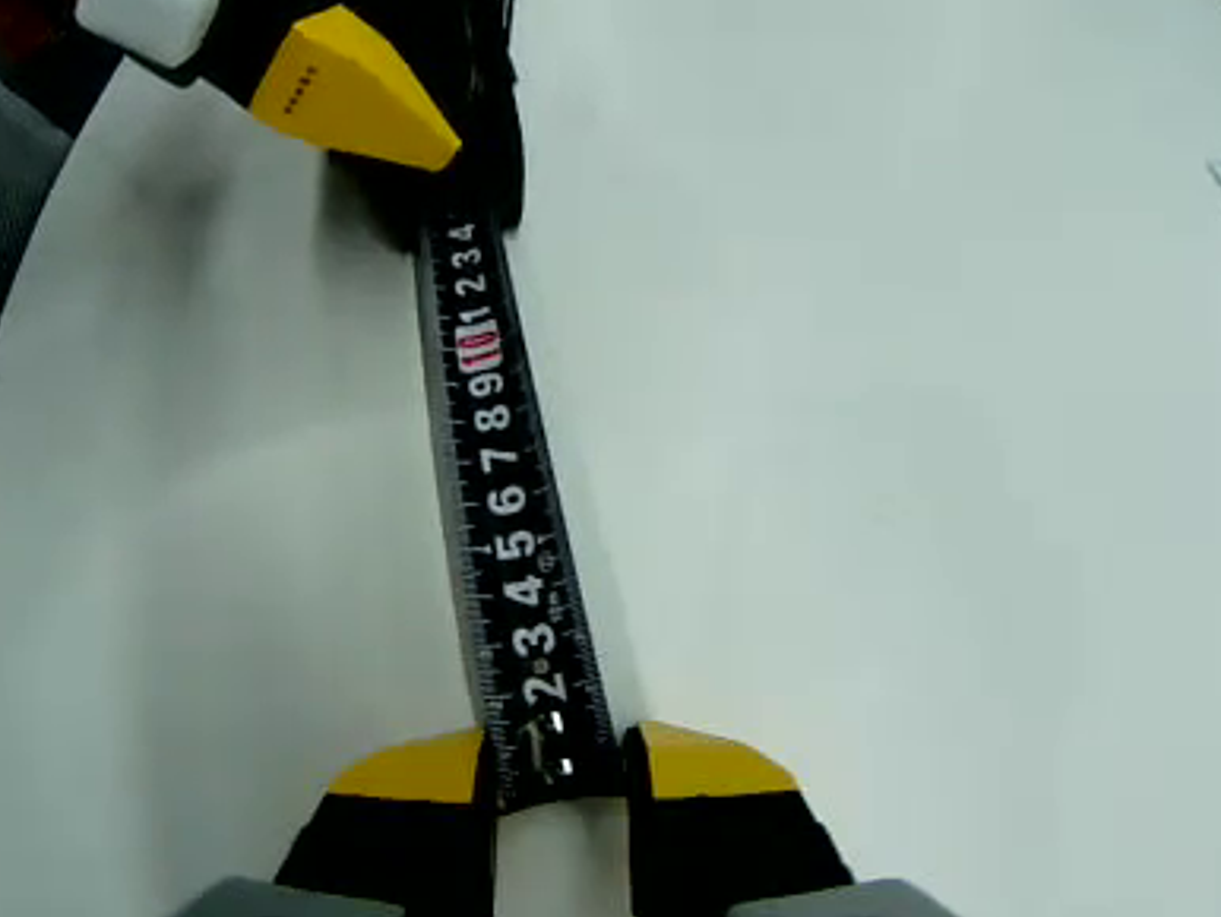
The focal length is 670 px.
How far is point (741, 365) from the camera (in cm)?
16.8
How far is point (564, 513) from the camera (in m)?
0.15
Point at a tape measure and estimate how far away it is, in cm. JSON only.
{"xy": [526, 630], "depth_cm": 12.2}
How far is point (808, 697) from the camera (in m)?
0.13
